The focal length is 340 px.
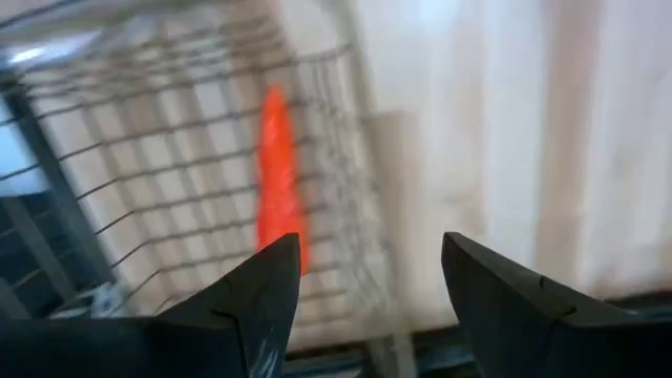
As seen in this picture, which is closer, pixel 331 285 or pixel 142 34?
pixel 142 34

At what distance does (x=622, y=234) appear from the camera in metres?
0.302

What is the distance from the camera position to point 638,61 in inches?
9.74

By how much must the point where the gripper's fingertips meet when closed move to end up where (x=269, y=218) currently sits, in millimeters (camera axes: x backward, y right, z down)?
(-139, -63, 0)

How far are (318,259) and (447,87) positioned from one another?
173 mm

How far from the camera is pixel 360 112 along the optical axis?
0.822ft

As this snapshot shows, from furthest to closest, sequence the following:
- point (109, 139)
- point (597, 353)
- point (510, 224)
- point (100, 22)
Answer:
1. point (510, 224)
2. point (109, 139)
3. point (100, 22)
4. point (597, 353)

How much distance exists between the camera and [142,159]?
0.254 m

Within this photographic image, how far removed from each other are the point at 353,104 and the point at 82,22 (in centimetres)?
18.5

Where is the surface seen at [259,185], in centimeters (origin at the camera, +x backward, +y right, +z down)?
(-26.6, -6.4, -0.6)

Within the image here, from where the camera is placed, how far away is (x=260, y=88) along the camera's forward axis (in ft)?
0.787

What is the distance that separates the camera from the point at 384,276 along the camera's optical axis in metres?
0.305

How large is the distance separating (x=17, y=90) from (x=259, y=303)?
27.8 centimetres

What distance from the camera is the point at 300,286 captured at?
0.996 feet

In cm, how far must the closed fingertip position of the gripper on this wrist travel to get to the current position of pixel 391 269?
20.3

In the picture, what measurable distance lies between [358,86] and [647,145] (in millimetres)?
240

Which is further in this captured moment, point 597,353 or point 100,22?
point 100,22

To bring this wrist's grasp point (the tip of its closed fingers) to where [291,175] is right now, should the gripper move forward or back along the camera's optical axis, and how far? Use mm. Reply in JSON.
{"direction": "forward", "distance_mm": 143}

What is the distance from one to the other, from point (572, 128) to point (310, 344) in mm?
297

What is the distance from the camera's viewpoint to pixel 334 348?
13.10 inches

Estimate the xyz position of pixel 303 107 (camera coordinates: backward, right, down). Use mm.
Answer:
(-247, -27, -62)

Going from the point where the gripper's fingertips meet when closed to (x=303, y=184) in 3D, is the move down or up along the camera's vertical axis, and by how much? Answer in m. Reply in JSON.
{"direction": "up", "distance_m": 0.025}

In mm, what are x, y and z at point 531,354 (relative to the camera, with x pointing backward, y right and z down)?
(-64, 36, 31)

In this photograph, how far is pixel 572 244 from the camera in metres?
0.303

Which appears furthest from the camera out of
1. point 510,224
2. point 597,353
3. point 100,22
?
point 510,224

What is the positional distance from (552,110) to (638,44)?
0.071m

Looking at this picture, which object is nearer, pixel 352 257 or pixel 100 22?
pixel 100 22
